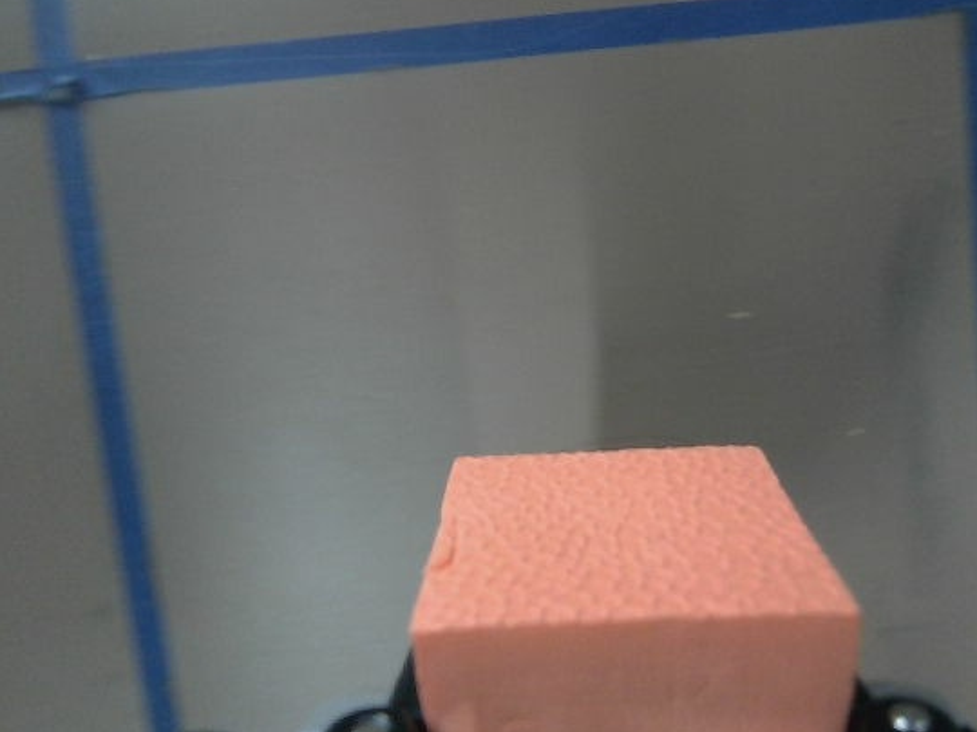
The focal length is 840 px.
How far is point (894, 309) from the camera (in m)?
0.223
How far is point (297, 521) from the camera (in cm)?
23.5
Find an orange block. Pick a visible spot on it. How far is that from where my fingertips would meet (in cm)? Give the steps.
Where the fingertips would meet: at (612, 639), depth: about 16.0 cm
Orange block: at (628, 610), depth: about 11.4 cm
Forward = object depth - fingertip depth = 11.4 - 16.0 = -4.6 cm
Right of the fingertips: about -0.1 cm
Down from the fingertips: about -2.1 cm
Distance = sqrt(forward^2 + right^2 + down^2) = sqrt((-4.6)^2 + (-0.1)^2 + (-2.1)^2) = 5.1 cm
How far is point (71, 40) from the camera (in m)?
0.222
